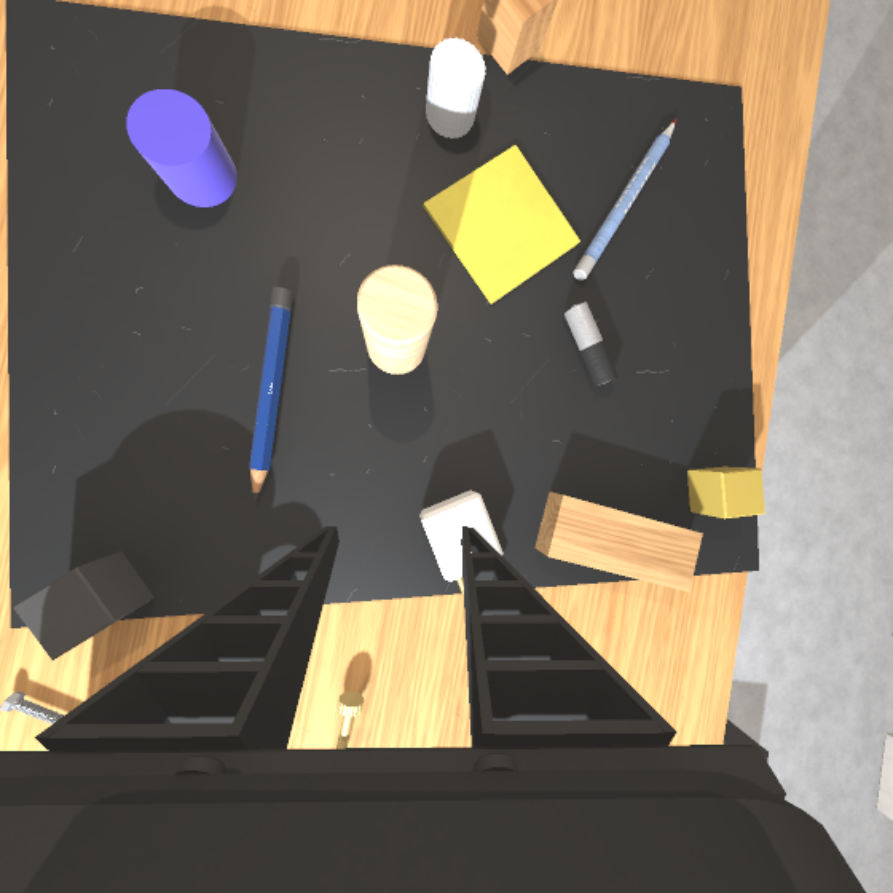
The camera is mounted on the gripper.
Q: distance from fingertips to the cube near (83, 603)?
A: The distance separating the cube near (83, 603) from the fingertips is 178 millimeters.
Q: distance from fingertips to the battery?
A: The distance separating the battery from the fingertips is 184 millimeters.
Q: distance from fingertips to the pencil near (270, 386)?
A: The distance separating the pencil near (270, 386) from the fingertips is 146 millimeters.
